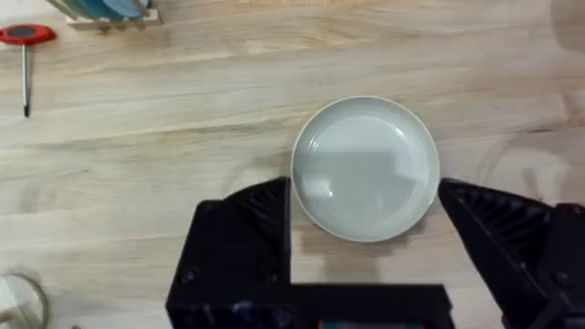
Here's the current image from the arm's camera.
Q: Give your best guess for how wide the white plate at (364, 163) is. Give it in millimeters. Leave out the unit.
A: 182
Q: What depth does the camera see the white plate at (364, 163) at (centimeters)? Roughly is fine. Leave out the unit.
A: 42
